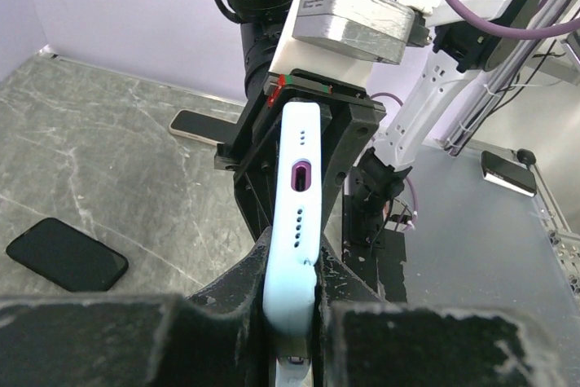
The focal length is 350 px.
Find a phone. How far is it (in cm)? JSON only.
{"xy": [63, 256], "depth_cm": 49.8}
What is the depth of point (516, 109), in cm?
101.7
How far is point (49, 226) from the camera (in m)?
0.519
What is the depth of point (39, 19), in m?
0.760
